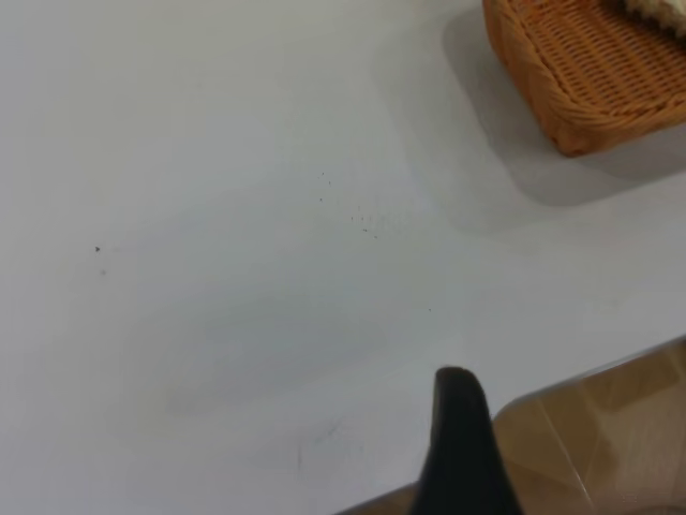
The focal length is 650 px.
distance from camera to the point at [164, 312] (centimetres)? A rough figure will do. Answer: 44 cm
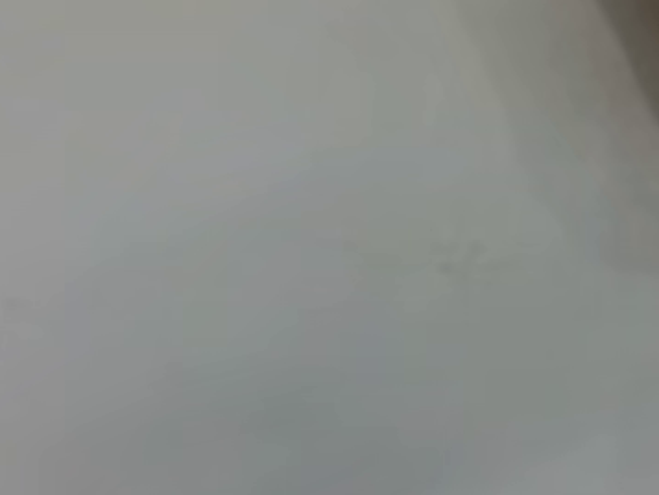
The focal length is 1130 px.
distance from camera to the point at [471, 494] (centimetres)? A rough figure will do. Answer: 40 cm
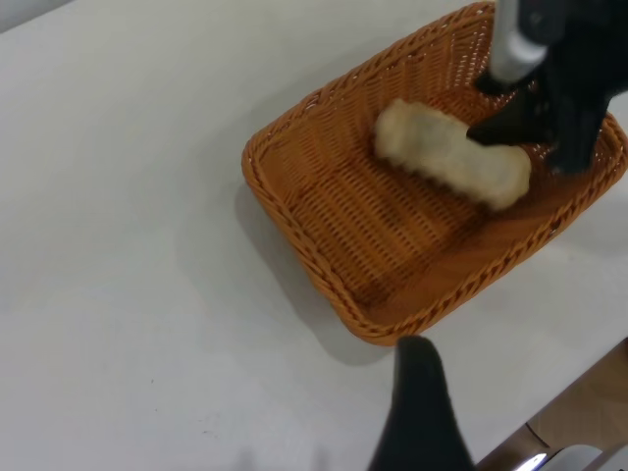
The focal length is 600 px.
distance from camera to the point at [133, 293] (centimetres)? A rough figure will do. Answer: 49 cm
